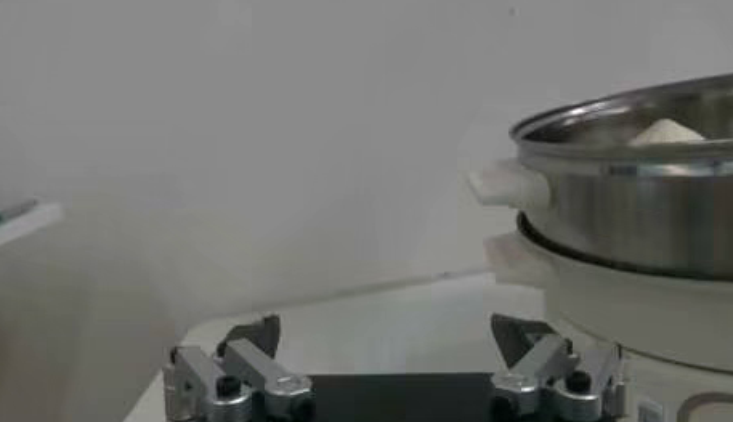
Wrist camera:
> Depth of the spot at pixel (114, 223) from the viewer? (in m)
roughly 0.718 m
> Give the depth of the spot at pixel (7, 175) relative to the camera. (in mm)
roughly 706 mm
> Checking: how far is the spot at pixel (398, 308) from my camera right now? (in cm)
roughly 66.1 cm
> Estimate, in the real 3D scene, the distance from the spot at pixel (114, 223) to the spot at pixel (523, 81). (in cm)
roughly 57.5 cm
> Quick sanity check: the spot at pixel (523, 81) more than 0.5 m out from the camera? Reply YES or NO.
YES
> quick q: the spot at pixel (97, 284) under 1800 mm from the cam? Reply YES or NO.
YES
